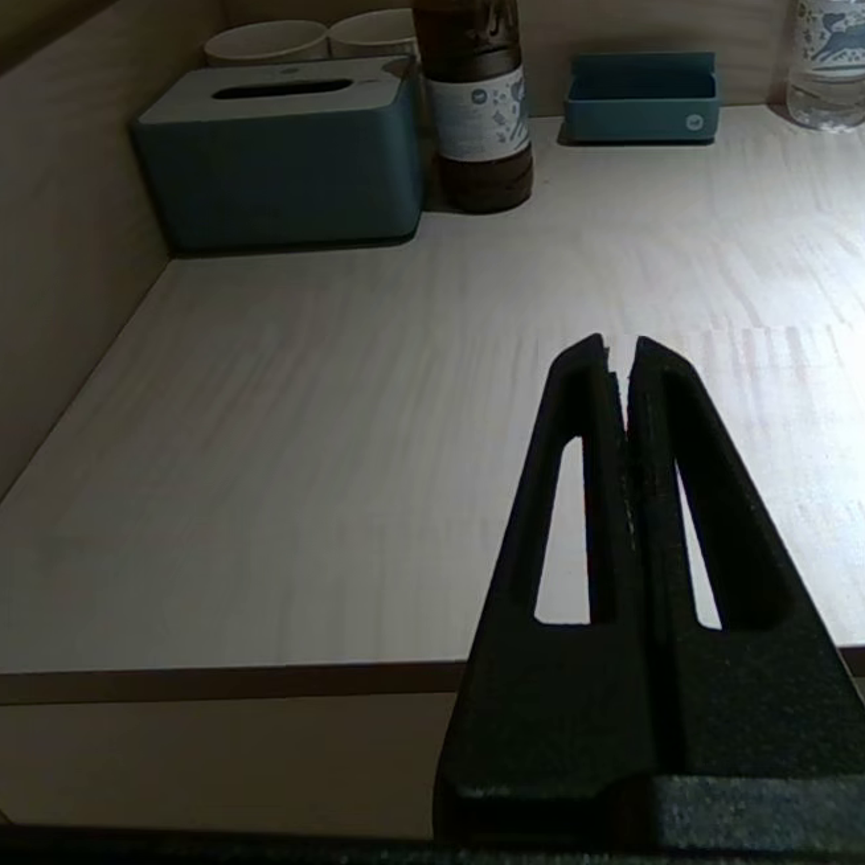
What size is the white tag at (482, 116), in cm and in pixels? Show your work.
True size: about 5.8 cm
Edges: (436, 123), (526, 111)
Size in pixels = sqrt((526 - 436)^2 + (123 - 111)^2) = 91 px
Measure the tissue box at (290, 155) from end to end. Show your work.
True size: about 16.7 cm
Edges: (141, 166), (417, 147)
Size in pixels = sqrt((417 - 141)^2 + (166 - 147)^2) = 277 px
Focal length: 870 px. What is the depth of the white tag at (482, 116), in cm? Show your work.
Distance from the camera = focal length * true size / size in pixels = 870 * 5.8 / 91 = 55.5 cm
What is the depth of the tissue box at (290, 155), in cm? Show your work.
Distance from the camera = focal length * true size / size in pixels = 870 * 16.7 / 277 = 52.5 cm
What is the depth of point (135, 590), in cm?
34.0
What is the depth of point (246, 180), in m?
0.53
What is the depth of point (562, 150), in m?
0.66
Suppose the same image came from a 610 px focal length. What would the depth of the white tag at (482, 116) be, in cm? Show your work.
Distance from the camera = focal length * true size / size in pixels = 610 * 5.8 / 91 = 38.9 cm
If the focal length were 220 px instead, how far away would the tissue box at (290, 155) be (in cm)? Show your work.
Distance from the camera = focal length * true size / size in pixels = 220 * 16.7 / 277 = 13.3 cm
